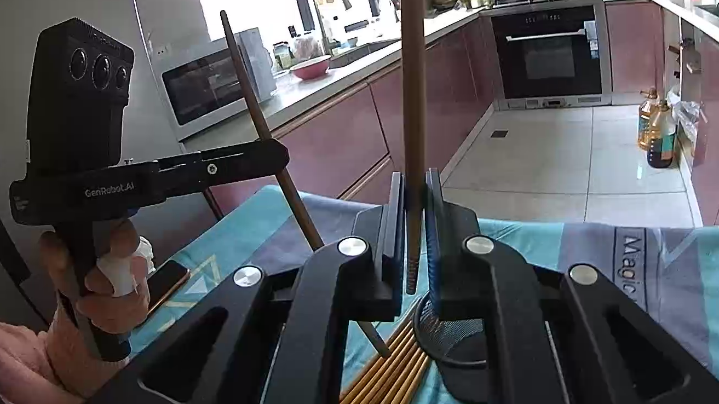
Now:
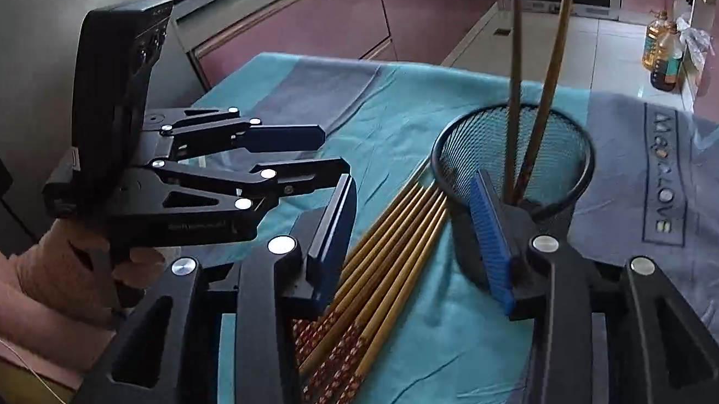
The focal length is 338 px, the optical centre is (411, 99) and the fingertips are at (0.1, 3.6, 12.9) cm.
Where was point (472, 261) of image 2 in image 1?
[451, 387]
